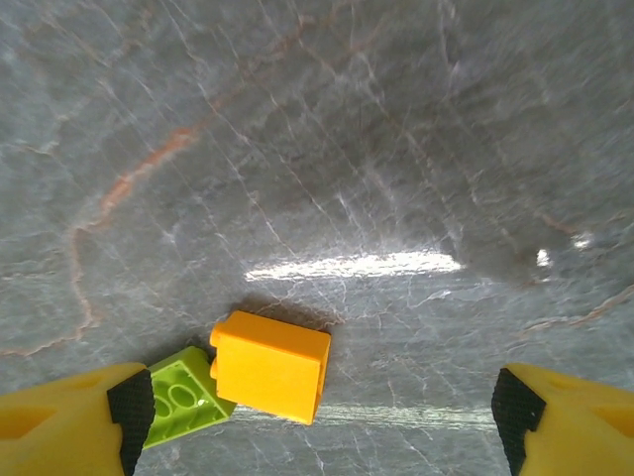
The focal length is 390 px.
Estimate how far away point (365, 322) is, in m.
0.137
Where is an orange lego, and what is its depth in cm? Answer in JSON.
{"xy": [269, 364], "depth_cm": 13.5}
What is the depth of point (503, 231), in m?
0.113
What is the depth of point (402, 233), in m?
0.121
